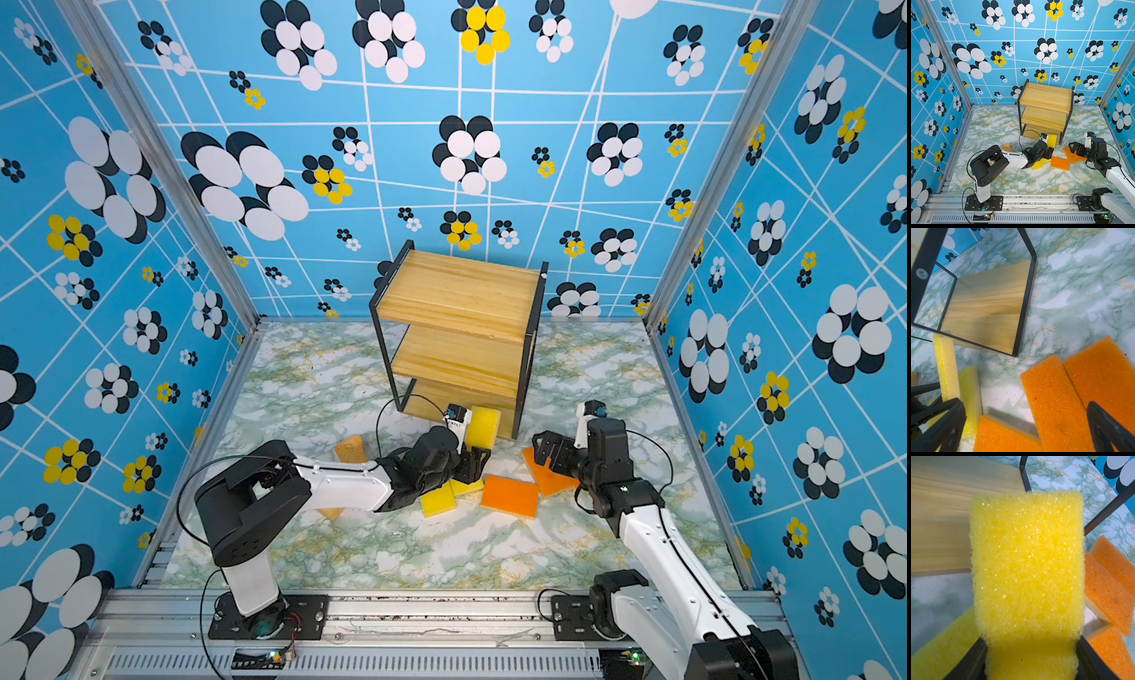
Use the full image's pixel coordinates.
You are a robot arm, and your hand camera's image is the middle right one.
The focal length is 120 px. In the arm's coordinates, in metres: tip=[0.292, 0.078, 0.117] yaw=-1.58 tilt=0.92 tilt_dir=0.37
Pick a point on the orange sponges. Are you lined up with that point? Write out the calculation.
Orange sponges: at (1108, 375)
Where the gripper would land if lowered vertically: (1053, 398)
Error right in the picture ≈ 0.068 m
Error up in the picture ≈ 0.026 m
Picture right, in the arm's axes = (cos(yaw), sin(yaw)) = (cos(-1.58), sin(-1.58)) = (-0.009, -1.000)
Picture up, in the arm's axes = (-sin(yaw), cos(yaw)) = (1.000, -0.009)
Move = error right × picture right + error up × picture up = 0.068 × (-0.009, -1.000) + 0.026 × (1.000, -0.009) = (0.025, -0.068) m
Goal = tip + move = (0.292, 0.078) + (0.025, -0.068) = (0.317, 0.010) m
Length of the move = √(0.025² + (-0.068)²) = 0.072 m
Lined up (within 0.02 m)? 0.072 ≥ 0.02, so no
